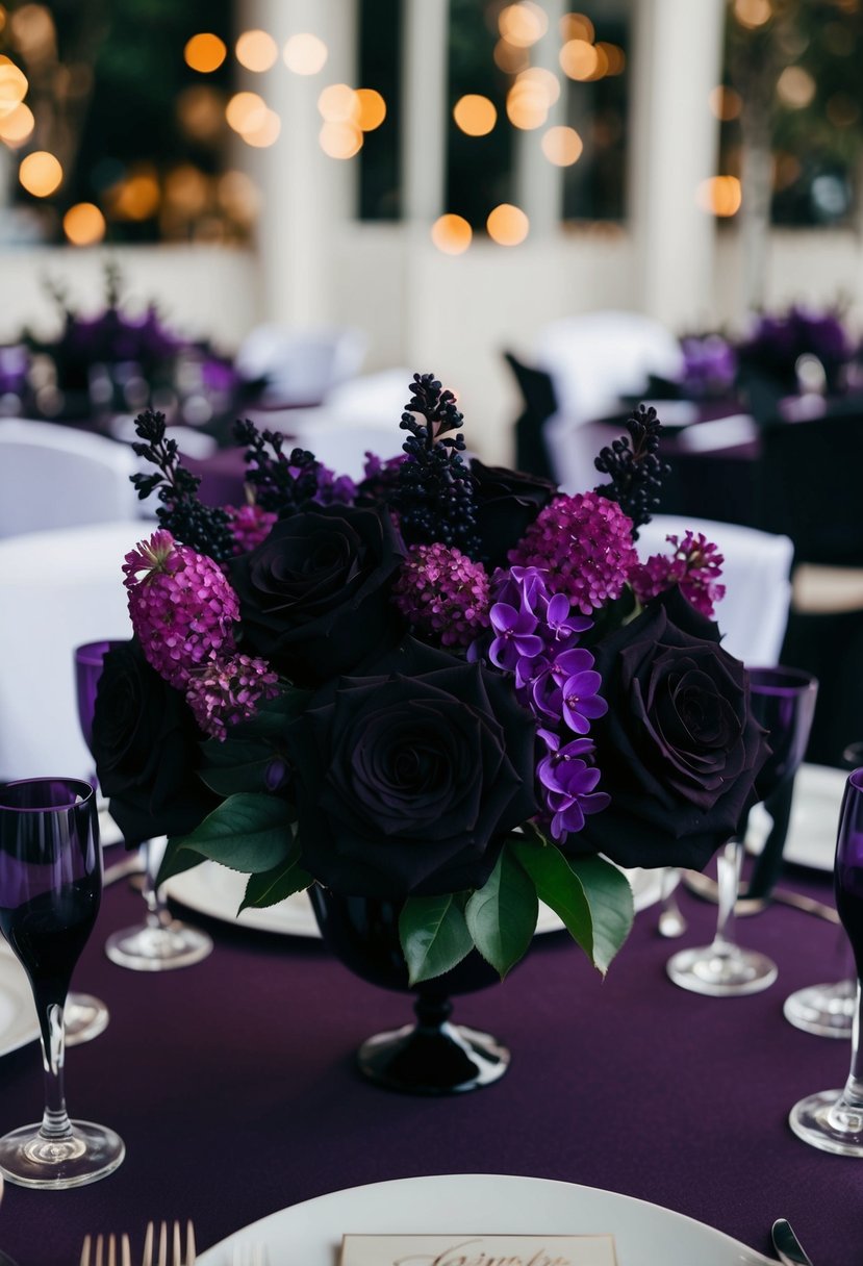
(1) Roughly how far is the white plate at (298, 908) from the wine glass at (158, 921) in the actual scene? Reply in plain English.
Solution: They're about 0.09 m apart.
(2) Work out how far the dark rose bloom at (673, 739) is from the camera's viewpoint. Reply in plain English.
Solution: Approximately 1.12 m.
(3) the depth at the purple flower cluster at (551, 690)? Reply in plain English.
Solution: 1.13 m, roughly.
(4) How far from the purple flower cluster at (551, 690) is the spot at pixel (454, 705)? Reply in plain English.
Solution: Somewhere around 0.07 m.
(5) Which is at a greater distance from the camera, the spot at pixel (371, 920) or the wine glass at (158, 921)? Reply in plain English.
Solution: Looks like the wine glass at (158, 921).
(6) Find out if the white plate at (298, 908) is farther than 3.5 m from the camera
Solution: no
